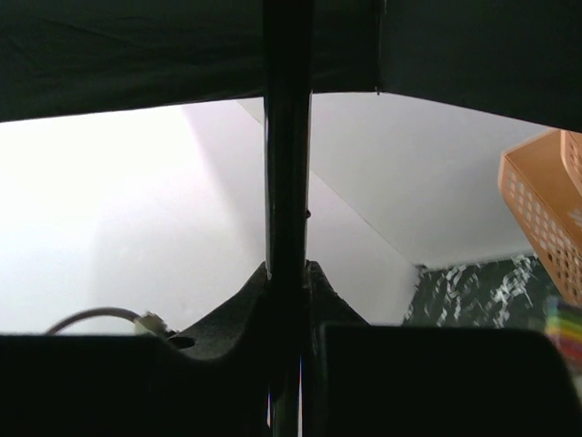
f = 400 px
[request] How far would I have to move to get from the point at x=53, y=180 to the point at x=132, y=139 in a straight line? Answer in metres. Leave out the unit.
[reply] 0.16
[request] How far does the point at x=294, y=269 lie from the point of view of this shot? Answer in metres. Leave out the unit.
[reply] 0.11
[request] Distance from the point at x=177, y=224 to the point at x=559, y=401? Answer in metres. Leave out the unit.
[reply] 0.79
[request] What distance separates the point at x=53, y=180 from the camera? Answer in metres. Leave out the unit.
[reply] 0.70
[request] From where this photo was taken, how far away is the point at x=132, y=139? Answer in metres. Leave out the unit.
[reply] 0.78
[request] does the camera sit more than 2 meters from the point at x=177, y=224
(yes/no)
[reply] no
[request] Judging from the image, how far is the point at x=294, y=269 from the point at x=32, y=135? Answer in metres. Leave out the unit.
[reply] 0.77
